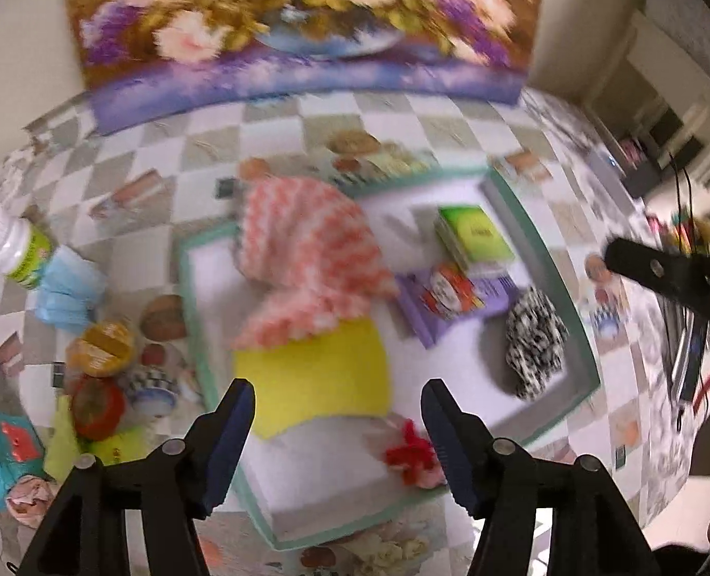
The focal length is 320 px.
**Question:** The pink-and-white zigzag knit cloth near [306, 253] — depth?
A: 66.9 centimeters B: 127.2 centimeters C: 18.5 centimeters D: 35.2 centimeters
**Answer:** C: 18.5 centimeters

**Question:** Range to the shallow teal-rimmed white tray near [475, 375]?
A: 48.3 centimeters B: 23.2 centimeters
**Answer:** B: 23.2 centimeters

**Question:** what is the distance from camera to the spot at [413, 278] minus the distance to the spot at [302, 456]
A: 3.8 centimeters B: 2.4 centimeters
**Answer:** A: 3.8 centimeters

**Question:** Range to the spot at [280, 516]?
A: 9.3 centimeters B: 17.9 centimeters
**Answer:** B: 17.9 centimeters

**Question:** Does the spot at [178, 359] fall at a range of less than 40 centimeters from the camera?
A: Yes B: No
**Answer:** A: Yes

